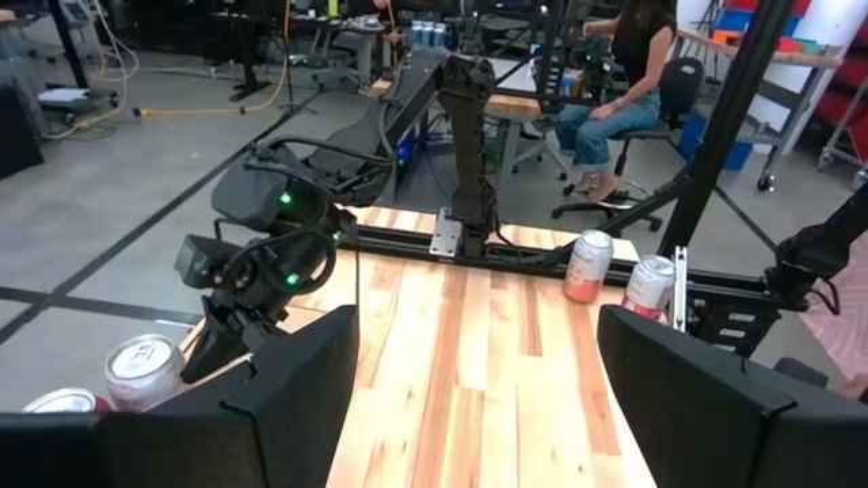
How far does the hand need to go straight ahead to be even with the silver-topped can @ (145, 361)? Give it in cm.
About 24.7 centimeters

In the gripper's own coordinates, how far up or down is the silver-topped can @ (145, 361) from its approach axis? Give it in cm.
Down: 18.1 centimeters

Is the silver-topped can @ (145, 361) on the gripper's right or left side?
Left

